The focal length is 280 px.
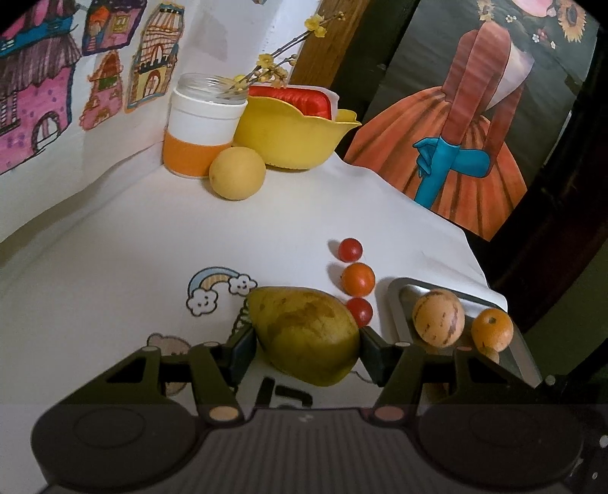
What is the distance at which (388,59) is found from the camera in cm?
55.4

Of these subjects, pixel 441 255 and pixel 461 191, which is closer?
pixel 441 255

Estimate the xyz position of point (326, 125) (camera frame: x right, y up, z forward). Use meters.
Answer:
(0.025, 0.167, 0.310)

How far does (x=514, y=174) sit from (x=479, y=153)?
0.161m

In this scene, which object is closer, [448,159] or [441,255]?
[441,255]

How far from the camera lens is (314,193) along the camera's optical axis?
0.366 metres

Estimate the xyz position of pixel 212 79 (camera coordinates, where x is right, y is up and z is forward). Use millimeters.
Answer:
(-106, 208, 256)

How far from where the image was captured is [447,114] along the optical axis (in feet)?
2.027

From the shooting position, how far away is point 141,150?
24.3 centimetres

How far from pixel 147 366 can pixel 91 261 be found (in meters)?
0.137

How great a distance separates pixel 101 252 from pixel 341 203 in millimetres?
296

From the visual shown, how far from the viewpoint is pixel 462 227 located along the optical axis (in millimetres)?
832

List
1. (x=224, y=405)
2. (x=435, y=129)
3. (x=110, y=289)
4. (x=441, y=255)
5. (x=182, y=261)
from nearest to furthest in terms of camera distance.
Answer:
(x=224, y=405) → (x=110, y=289) → (x=182, y=261) → (x=441, y=255) → (x=435, y=129)

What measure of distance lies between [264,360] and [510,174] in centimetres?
91.4

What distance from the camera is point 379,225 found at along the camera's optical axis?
369 millimetres

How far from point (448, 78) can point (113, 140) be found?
29.95 inches

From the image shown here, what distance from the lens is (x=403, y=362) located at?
8.6 centimetres

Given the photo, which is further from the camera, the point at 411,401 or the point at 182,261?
the point at 182,261

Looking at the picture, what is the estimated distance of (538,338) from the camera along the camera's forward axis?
2.028ft

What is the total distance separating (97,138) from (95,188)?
0.054 m

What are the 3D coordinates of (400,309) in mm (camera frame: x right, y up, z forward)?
(82, -40, 235)

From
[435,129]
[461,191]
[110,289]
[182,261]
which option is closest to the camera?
[110,289]

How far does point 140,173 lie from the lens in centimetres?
25.0
